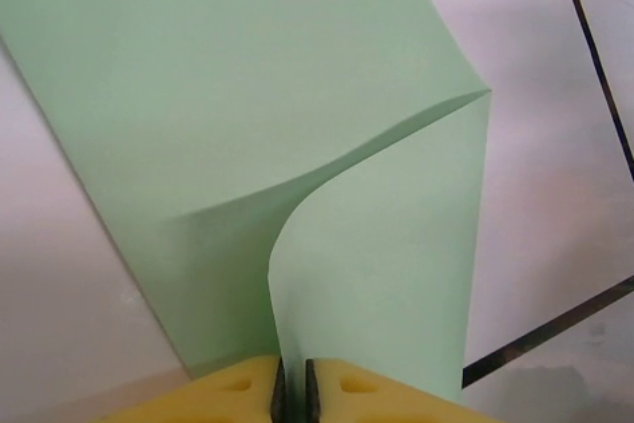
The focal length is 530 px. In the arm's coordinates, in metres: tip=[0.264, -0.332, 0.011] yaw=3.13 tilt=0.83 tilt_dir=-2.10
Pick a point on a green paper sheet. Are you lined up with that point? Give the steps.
Green paper sheet: pixel (257, 93)
Going straight down, the gripper lands at: (294, 381)
Offset right in the image ≈ -0.007 m
Offset up in the image ≈ 0.055 m
Image right, in the arm's axes = (cos(yaw), sin(yaw)) = (cos(3.13), sin(3.13)) = (-1.000, 0.012)
Image up, in the arm's axes = (-sin(yaw), cos(yaw)) = (-0.012, -1.000)
Move = offset right × image right + offset up × image up = -0.007 × (-1.000, 0.012) + 0.055 × (-0.012, -1.000) = (0.006, -0.055) m
New position = tip + move = (0.264, -0.332) + (0.006, -0.055) = (0.270, -0.387) m
Distance to move = √(0.006² + (-0.055)²) = 0.055 m
Lined up (within 0.02 m)? 0.055 ≥ 0.02, so no
